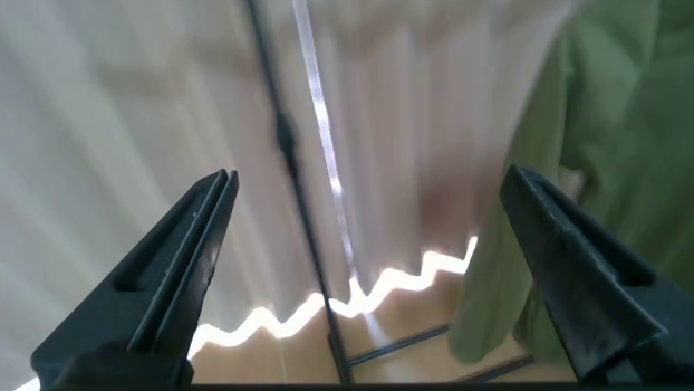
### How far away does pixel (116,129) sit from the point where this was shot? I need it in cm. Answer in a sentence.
The distance from the camera to pixel (116,129) is 71.1 centimetres.

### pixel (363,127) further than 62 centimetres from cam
Yes.

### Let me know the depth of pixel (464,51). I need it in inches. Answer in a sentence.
The z-distance from the camera to pixel (464,51) is 31.8 inches.

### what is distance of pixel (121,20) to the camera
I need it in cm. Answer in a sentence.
Seen from the camera, pixel (121,20) lies at a depth of 61.6 centimetres.

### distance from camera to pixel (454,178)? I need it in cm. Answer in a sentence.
The estimated depth of pixel (454,178) from the camera is 100.3 centimetres.

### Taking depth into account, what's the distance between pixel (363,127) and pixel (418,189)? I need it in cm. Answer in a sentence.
The real-world distance between pixel (363,127) and pixel (418,189) is approximately 25.6 centimetres.

